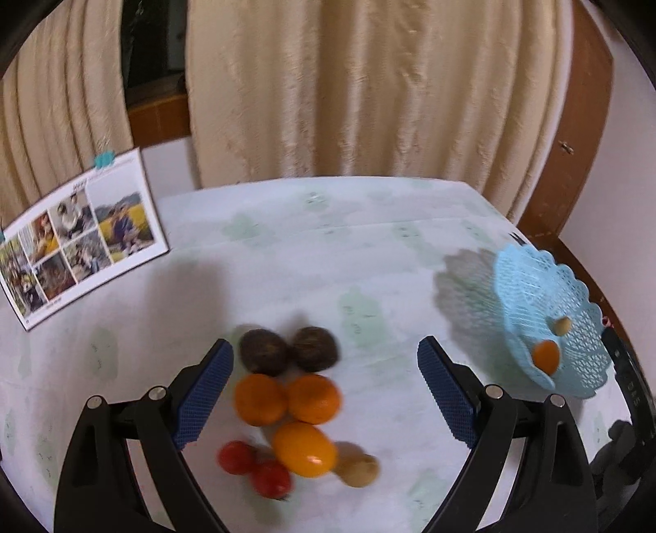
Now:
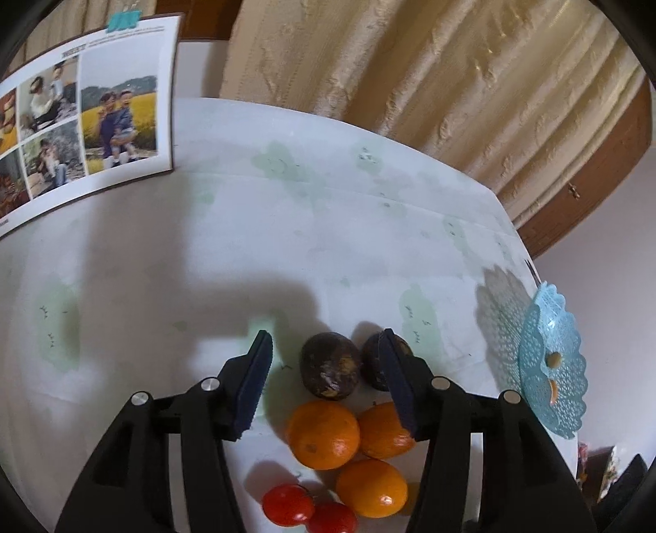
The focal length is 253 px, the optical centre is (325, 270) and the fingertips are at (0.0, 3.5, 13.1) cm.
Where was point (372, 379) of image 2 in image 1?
[299, 361]
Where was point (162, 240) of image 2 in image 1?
[164, 296]
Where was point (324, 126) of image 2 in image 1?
[276, 186]
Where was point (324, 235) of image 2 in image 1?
[271, 269]
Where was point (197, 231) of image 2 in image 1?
[183, 287]
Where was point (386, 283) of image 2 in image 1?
[324, 292]
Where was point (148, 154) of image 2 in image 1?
[150, 243]
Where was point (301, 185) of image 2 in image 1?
[256, 238]
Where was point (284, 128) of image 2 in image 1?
[244, 198]
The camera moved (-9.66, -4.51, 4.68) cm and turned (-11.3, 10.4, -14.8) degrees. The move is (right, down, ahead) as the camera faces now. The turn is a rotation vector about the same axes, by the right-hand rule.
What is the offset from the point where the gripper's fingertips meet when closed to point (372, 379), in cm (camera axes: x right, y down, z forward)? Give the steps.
Match in image 1: (299, 361)
Lens distortion: small
Corrected for the turn = (299, 361) rotated by (11.3, -10.4, 14.8) degrees = (238, 295)
Parallax in x = 238 - 372 = -134 px
Pixels from centre = 238 - 325 = -87 px
Depth = (focal length * move right - pixels from centre * move ahead) / parallax = (253 * (-9.66) - (-87) * 4.68) / (-134) = (-2443.98 - (-407.16)) / (-134) = -2036.82 / (-134) = 15.2 cm
Right of the camera ~ 3.1 cm
Down from the camera ~ 7.0 cm
Offset = (right, down, depth) - fingertips = (3.1, 7.0, 15.2) - (0.0, 3.5, 13.1) = (3.1, 3.5, 2.1) cm
If I closed now, would that point be between the fingertips? no
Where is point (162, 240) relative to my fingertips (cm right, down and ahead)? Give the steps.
Match in image 1: (164, 296)
Lens distortion: too large to triangulate
Estimated depth ~ 15.1 cm
Right of the camera ~ -11.5 cm
Down from the camera ~ -2.1 cm
Offset = (right, down, depth) - fingertips = (-11.5, -2.1, 15.1) - (0.0, 3.5, 13.1) = (-11.5, -5.6, 2.0) cm
If I closed now, would that point be between the fingertips? no
